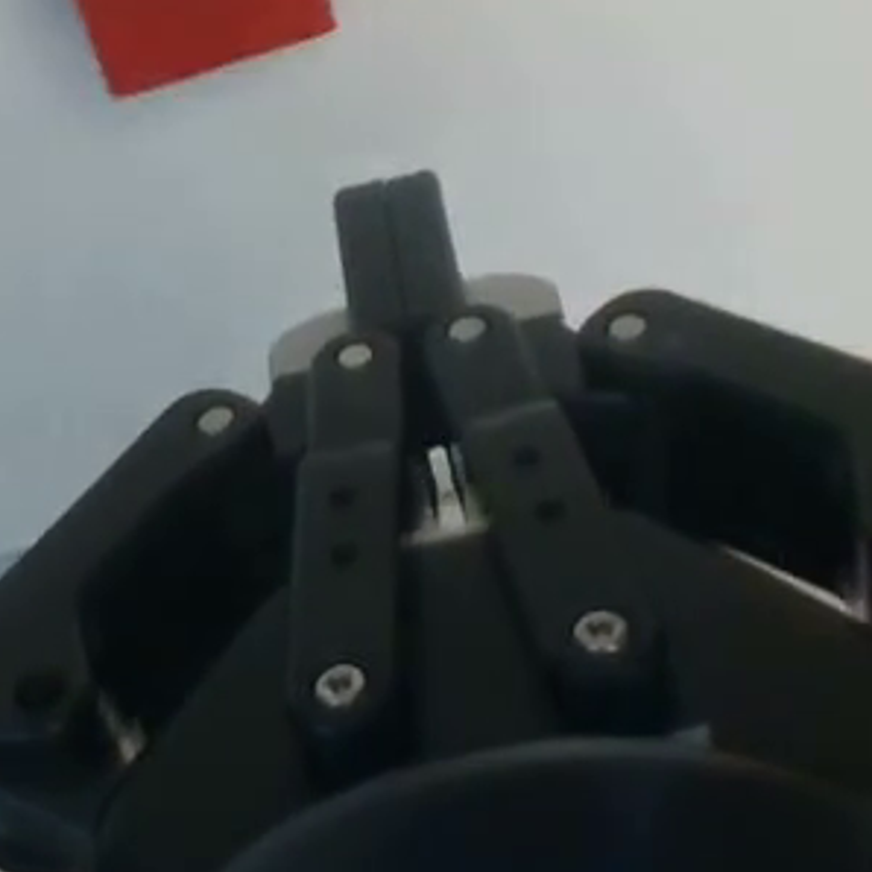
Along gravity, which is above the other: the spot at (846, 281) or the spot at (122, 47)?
the spot at (122, 47)
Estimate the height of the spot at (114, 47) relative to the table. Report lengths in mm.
53 mm
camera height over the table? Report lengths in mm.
391 mm
